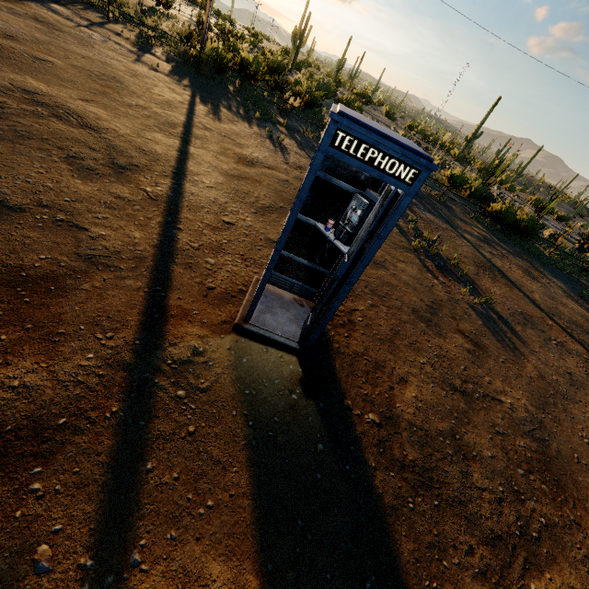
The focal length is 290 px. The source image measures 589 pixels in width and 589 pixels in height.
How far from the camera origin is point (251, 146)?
10094mm

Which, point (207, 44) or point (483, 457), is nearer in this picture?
point (483, 457)

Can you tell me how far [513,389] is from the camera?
5.59 metres

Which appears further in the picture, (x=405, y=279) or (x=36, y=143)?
(x=405, y=279)

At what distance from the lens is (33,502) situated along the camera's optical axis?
2.04 meters

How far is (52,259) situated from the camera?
3.58 meters

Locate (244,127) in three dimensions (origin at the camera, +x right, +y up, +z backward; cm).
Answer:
(-195, 651, -1148)

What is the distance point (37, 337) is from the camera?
9.34ft

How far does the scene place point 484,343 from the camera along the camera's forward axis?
6.52 metres

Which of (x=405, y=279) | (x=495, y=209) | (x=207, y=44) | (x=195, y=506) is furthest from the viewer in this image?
(x=495, y=209)

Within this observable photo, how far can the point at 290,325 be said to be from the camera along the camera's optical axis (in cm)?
414

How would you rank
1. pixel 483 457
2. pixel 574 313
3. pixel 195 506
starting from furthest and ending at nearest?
pixel 574 313, pixel 483 457, pixel 195 506

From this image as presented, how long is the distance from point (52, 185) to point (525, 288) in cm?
1426

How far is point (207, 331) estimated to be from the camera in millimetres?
3680

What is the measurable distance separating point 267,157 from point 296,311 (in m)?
7.40

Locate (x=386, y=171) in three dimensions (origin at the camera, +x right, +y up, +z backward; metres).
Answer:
(0.82, 1.09, -2.60)

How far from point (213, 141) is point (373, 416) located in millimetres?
8795

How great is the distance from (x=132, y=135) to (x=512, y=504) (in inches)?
377

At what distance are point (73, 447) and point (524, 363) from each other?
8135 mm

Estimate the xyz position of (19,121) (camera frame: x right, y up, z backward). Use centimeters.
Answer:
(-503, 318, -539)

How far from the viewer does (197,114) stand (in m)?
10.1

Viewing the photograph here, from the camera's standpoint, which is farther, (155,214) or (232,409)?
(155,214)

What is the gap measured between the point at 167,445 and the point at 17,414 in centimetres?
117
